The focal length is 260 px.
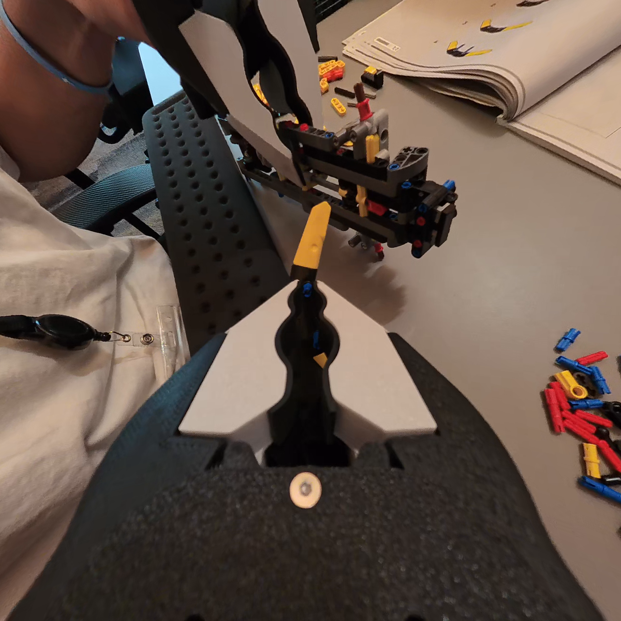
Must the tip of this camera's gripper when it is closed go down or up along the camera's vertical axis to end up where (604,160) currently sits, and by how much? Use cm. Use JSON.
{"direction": "up", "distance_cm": 9.9}

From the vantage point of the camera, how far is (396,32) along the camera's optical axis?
0.329 metres

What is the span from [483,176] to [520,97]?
0.218 feet

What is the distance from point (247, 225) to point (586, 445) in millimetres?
279

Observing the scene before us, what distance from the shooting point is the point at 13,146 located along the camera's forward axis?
0.908 ft

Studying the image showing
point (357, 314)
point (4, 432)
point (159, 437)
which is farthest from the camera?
point (4, 432)

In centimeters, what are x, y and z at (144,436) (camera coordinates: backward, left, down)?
(-6.3, 4.0, 3.0)

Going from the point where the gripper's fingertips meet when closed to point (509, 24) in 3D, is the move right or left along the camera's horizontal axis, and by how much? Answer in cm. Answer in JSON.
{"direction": "right", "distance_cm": 19.7}

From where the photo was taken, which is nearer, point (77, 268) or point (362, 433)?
point (362, 433)

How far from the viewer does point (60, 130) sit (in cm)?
27.9

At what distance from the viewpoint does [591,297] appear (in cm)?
17.1

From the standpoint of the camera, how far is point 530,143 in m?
0.225

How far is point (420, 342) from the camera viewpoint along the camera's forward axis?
0.188 metres

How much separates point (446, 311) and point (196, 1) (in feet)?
0.754

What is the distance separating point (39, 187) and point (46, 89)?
8.080 ft

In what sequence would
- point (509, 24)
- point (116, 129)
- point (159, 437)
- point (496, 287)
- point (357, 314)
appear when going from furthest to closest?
point (116, 129) > point (509, 24) > point (496, 287) > point (357, 314) > point (159, 437)

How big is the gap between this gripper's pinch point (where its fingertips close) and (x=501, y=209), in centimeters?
17.7

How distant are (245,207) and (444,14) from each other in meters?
0.353

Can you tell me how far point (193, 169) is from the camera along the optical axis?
11.62 inches

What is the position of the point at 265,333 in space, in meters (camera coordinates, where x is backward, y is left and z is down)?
(-0.095, 0.017, 0.009)

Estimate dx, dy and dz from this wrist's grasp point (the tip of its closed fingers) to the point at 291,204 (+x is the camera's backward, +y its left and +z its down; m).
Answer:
(-0.117, 0.019, -0.094)

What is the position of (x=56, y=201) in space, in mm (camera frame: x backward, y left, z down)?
(-1763, 1722, -739)

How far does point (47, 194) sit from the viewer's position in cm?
182.2

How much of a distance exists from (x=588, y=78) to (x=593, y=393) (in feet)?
0.903

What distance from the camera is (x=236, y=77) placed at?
148mm

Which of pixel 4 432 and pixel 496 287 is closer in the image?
pixel 4 432

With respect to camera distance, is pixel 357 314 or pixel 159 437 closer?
pixel 159 437
